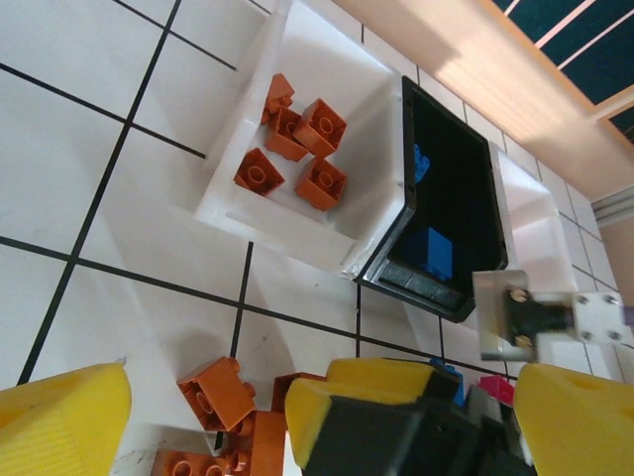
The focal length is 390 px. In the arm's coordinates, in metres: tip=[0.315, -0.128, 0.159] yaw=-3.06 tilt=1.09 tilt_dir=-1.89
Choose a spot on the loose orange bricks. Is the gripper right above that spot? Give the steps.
Loose orange bricks: pixel (213, 392)
Spot straight below the gripper: (145, 417)
Error right in the image ≈ 0.023 m
Error up in the image ≈ 0.011 m
Image right, in the arm's axes = (cos(yaw), sin(yaw)) = (cos(-3.06), sin(-3.06)) = (-0.997, -0.082)
Image up, in the arm's axes = (-sin(yaw), cos(yaw)) = (0.082, -0.997)
Move = error right * image right + error up * image up = 0.023 * (-0.997, -0.082) + 0.011 * (0.082, -0.997) = (-0.022, -0.013) m
Goal = tip + move = (0.315, -0.128) + (-0.022, -0.013) = (0.293, -0.141) m
Length of the move = sqrt((-0.022)^2 + (-0.013)^2) = 0.026 m
Lined up (within 0.02 m)? 0.026 >= 0.02, so no
